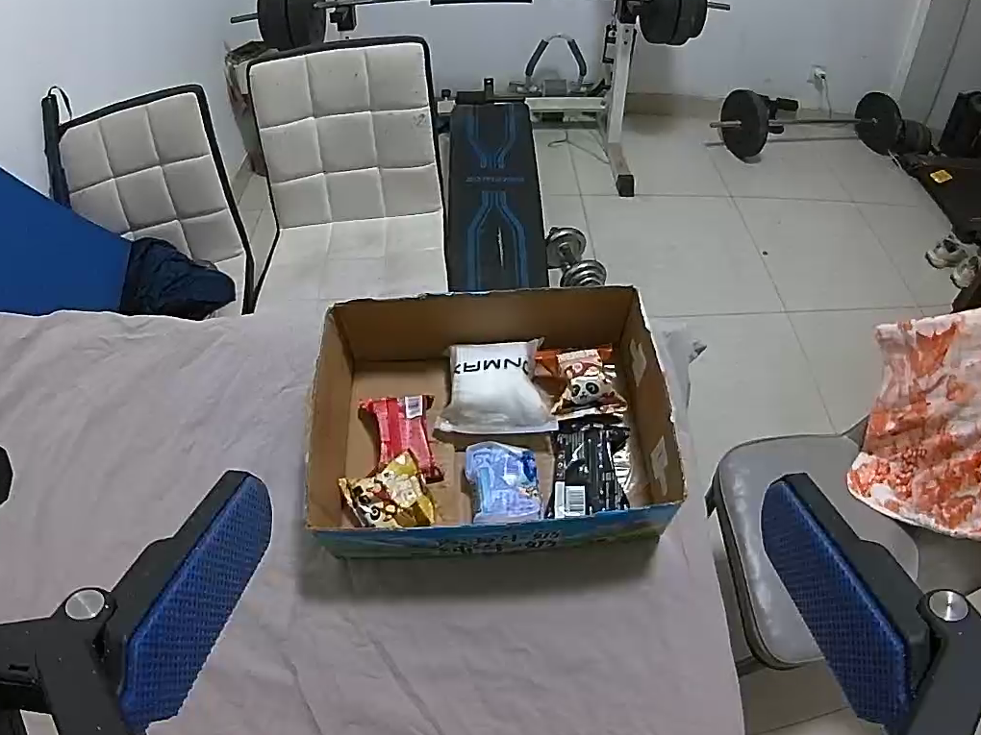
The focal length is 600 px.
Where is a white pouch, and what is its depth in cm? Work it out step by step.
Position in the image: (496, 386)
Opposite edges: (493, 344), (498, 434)
Apparent size = sqrt((498 - 493)^2 + (434 - 344)^2) = 90 px
Real size ≈ 9.6 cm
Distance from the camera = focal length * real size / apparent size = 600 * 9.6 / 90 = 64.0 cm
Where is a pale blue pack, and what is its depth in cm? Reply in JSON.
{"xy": [504, 479], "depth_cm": 56.9}
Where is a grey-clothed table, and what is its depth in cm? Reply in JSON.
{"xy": [134, 405], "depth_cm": 63.6}
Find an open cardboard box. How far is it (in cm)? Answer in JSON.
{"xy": [336, 415], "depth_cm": 59.1}
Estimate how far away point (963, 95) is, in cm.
222.8
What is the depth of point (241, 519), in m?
0.099
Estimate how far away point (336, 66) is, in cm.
110.4
